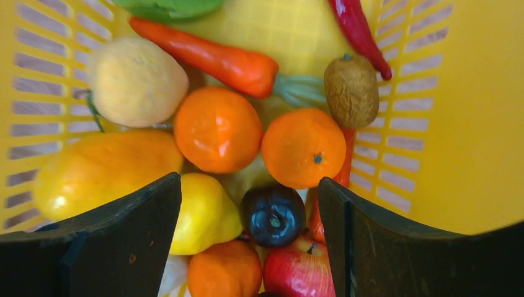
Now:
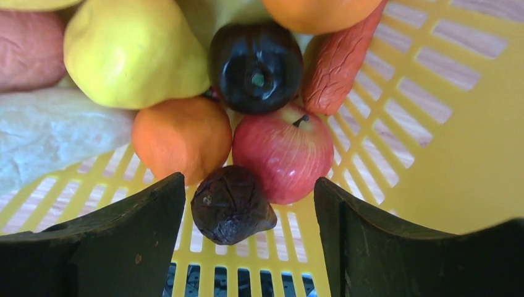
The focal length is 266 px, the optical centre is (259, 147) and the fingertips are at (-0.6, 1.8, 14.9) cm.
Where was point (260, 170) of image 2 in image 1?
[287, 292]
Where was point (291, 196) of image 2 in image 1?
out of view
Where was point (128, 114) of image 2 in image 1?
[185, 259]
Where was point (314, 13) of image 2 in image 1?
[303, 178]
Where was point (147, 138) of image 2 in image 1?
[200, 276]
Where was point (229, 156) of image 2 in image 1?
[262, 283]
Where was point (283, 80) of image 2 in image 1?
[292, 220]
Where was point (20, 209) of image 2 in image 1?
out of view
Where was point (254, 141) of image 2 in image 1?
[279, 269]
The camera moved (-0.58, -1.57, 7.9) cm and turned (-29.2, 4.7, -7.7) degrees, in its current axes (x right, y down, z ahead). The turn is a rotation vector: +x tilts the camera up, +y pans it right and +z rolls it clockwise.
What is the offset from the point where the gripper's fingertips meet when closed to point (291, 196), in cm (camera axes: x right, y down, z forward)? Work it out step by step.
In image 1: out of view, so can't triangulate
Depth ≈ 18.9 cm
Right of the camera = (x - centre x) · depth / focal length = (291 - 259) · 18.9 / 266 = 2.3 cm
Down from the camera = (y - centre y) · depth / focal length = (196 - 147) · 18.9 / 266 = 3.5 cm
Offset = (right, down, depth) - fingertips = (2.3, 3.5, 18.9) - (-0.6, 1.8, 14.9) = (2.9, 1.7, 4.0) cm
Is that point where the fingertips would close? no
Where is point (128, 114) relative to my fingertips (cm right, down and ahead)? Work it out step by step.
In image 1: (185, 259)
Lens distortion: small
Corrected for the turn = (185, 259) rotated by (29.2, -4.7, 7.7) degrees = (161, 107)
Disparity in x = 161 - 128 = 33 px
Pixels from centre = 161 - 259 = -98 px
Depth = (focal length · move right - pixels from centre · move ahead) / disparity = (266 · (-0.58) - (-98) · 7.9) / 33 = (-154.28 - (-774.2)) / 33 = 619.92 / 33 = 18.8 cm
Right of the camera = (x - centre x) · depth / focal length = (128 - 259) · 18.8 / 266 = -9.3 cm
Down from the camera = (y - centre y) · depth / focal length = (114 - 147) · 18.8 / 266 = -2.3 cm
Offset = (right, down, depth) - fingertips = (-9.3, -2.3, 18.8) - (-0.6, 1.8, 14.9) = (-8.7, -4.1, 3.9) cm
Is that point where the fingertips would close? no
